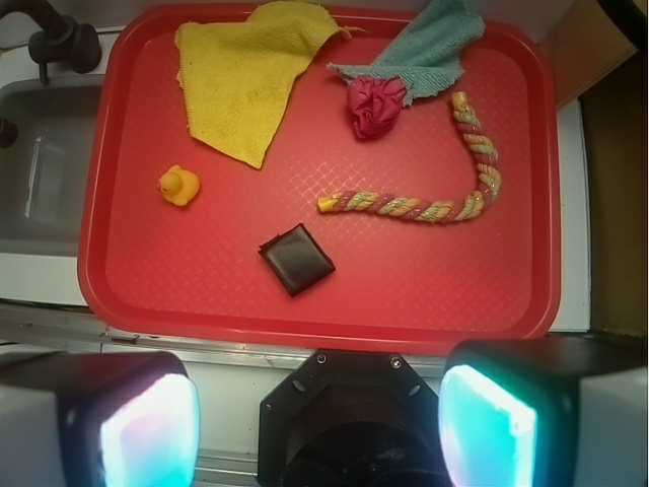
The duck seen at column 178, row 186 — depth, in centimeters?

Maybe 27.7 cm.

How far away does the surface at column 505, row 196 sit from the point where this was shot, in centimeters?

About 29.5 cm.

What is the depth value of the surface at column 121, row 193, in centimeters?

The surface at column 121, row 193 sits about 30.3 cm away.

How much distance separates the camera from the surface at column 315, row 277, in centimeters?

It's about 27.3 cm away.

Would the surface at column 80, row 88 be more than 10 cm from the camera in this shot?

Yes.

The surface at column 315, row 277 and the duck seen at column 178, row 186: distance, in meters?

Roughly 0.137 m in a straight line.

